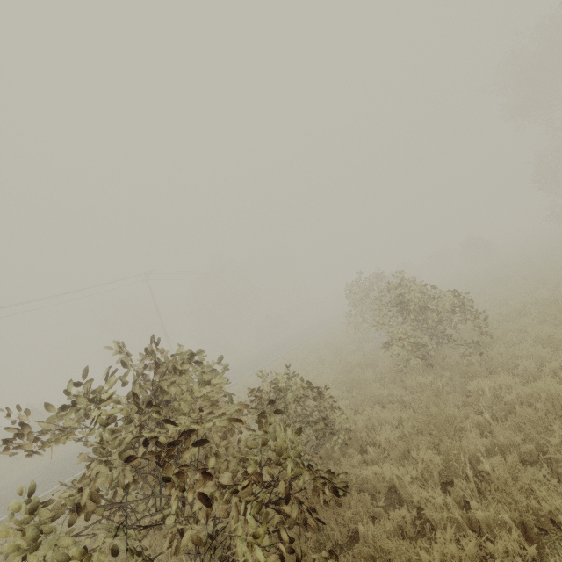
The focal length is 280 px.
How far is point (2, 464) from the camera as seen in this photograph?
1903 cm

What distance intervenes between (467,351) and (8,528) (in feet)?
31.1

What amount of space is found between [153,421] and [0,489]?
16.0 metres

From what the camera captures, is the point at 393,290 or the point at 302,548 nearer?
the point at 302,548

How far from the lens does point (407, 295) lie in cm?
862

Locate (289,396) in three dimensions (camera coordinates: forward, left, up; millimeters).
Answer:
(5723, -170, -2352)

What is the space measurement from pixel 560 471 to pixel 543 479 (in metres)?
0.31

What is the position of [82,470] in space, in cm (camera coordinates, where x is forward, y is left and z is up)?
(1125, 793, -758)

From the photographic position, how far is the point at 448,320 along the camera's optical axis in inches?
333

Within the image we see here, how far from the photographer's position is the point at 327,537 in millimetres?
4254

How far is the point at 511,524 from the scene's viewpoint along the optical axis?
3.20m

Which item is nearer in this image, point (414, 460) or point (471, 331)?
point (414, 460)

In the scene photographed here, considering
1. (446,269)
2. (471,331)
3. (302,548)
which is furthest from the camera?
(446,269)

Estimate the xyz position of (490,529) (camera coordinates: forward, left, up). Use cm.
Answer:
(338, -252, -298)

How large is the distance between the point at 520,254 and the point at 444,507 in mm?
30257

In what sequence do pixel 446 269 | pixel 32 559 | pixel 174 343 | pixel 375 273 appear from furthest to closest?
pixel 174 343
pixel 446 269
pixel 375 273
pixel 32 559

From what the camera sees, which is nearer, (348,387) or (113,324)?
(348,387)

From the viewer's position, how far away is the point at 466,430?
5191 millimetres

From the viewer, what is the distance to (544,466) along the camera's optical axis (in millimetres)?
3789
